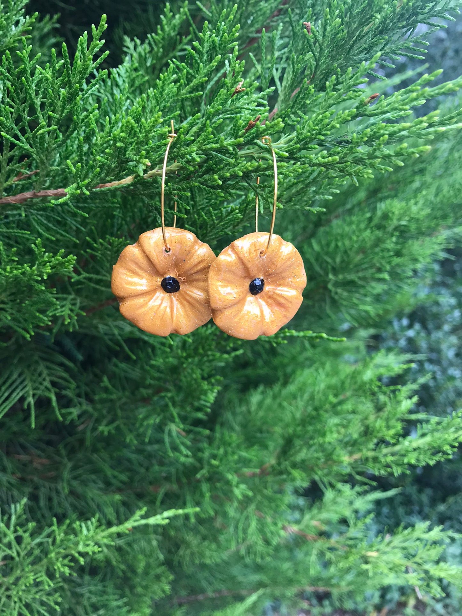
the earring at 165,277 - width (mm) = 25
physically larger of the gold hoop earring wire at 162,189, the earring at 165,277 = earring
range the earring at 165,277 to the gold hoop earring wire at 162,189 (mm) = 25
